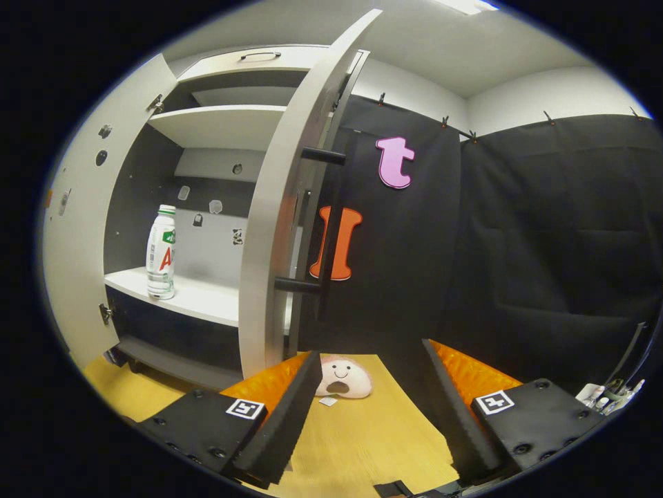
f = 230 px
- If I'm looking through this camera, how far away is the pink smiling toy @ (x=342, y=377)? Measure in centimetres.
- 56.2 cm
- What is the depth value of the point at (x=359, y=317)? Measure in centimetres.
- 89.6 cm
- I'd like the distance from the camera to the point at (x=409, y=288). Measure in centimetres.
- 91.4 cm
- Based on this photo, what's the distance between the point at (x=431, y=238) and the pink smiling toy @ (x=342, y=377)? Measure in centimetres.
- 74.9 cm
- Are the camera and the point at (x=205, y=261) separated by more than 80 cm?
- no
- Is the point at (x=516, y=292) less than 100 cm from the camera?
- yes
